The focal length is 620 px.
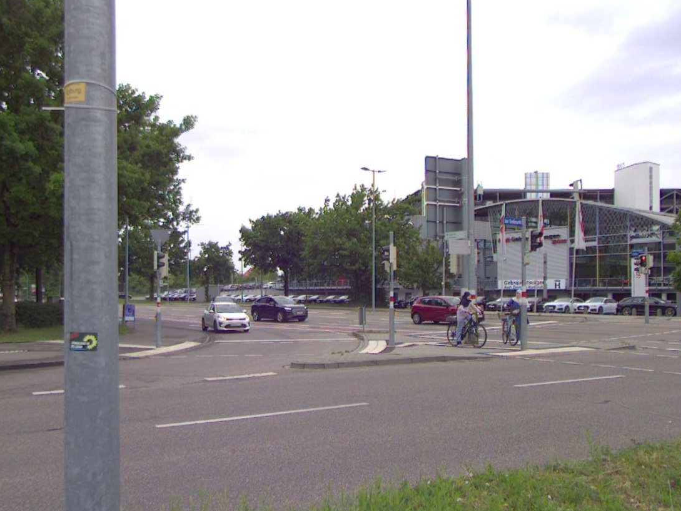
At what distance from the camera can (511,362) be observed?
518 inches

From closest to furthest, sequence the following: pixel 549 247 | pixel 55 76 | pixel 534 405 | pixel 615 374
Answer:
pixel 55 76 → pixel 534 405 → pixel 615 374 → pixel 549 247

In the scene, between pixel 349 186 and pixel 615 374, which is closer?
pixel 615 374

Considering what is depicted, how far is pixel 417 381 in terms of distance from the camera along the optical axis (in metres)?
10.2

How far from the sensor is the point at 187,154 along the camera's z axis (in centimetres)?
2676

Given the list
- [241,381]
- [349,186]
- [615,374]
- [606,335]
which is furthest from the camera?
[349,186]

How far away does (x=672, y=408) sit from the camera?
8.16m

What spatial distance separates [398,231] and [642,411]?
5784 cm

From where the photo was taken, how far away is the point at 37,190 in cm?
2322

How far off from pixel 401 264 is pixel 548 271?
2061cm

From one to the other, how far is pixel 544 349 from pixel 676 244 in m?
31.4

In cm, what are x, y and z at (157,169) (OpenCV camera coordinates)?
(-769, -347, 2520)

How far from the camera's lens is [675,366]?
42.1 ft

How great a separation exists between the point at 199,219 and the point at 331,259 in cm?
3275

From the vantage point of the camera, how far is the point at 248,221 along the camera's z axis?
76.8 meters

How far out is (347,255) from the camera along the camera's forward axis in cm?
6352

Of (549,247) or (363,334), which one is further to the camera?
(549,247)

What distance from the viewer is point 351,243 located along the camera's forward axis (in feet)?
204

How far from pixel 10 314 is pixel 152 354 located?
12.9 m

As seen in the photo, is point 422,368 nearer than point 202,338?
Yes

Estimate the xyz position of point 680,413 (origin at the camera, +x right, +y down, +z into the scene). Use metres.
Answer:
(4.03, 1.83, 7.89)

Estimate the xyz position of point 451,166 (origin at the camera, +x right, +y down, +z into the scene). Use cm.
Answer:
(392, -307, 2313)

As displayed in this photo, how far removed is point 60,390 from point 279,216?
2517 inches
